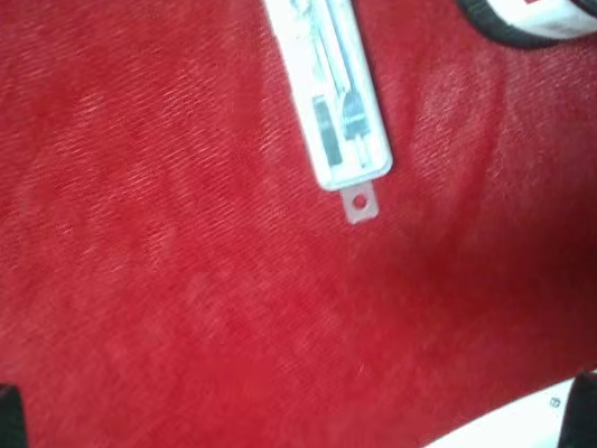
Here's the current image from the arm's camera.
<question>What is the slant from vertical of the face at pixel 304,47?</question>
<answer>78 deg</answer>
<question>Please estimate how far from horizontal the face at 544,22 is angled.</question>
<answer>90 deg</answer>
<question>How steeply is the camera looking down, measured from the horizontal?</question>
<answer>79 deg</answer>
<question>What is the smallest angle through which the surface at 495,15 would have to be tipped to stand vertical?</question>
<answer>2 deg</answer>
